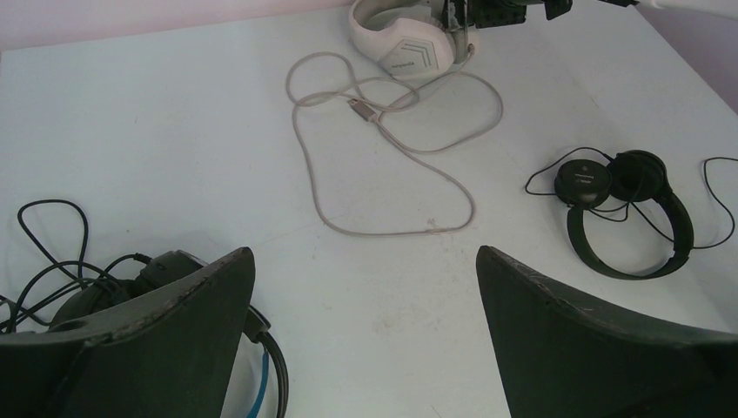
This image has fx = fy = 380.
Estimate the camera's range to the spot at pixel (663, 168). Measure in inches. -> ~19.1 inches
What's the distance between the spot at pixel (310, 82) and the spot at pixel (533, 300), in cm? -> ~53.9 centimeters
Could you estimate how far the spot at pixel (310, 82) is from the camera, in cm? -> ~57.1 centimeters
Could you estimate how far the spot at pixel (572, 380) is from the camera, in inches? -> ~3.1 inches
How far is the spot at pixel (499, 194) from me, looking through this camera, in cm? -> ~51.7 centimeters
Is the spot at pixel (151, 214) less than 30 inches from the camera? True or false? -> true
